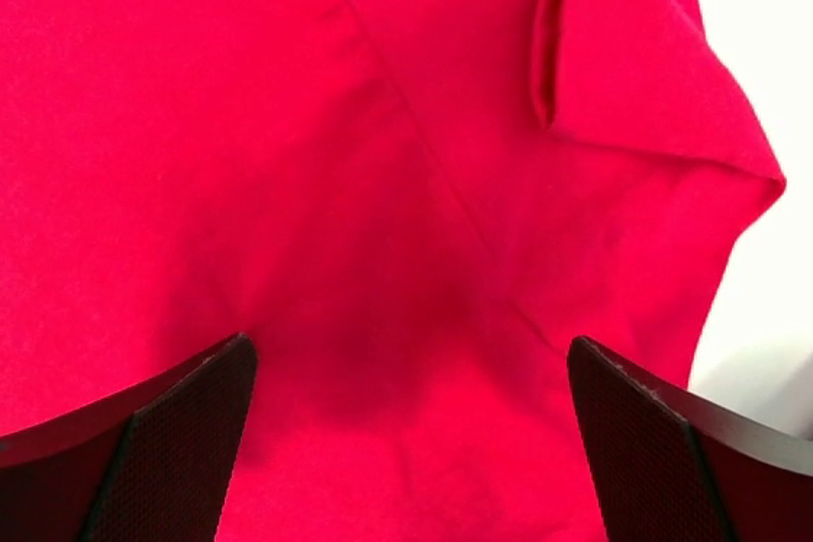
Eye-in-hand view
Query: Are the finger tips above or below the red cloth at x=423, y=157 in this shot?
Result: below
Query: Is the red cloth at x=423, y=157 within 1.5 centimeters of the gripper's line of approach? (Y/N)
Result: N
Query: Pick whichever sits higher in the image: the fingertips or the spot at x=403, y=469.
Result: the fingertips
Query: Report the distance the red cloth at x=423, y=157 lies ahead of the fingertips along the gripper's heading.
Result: 1.5 inches
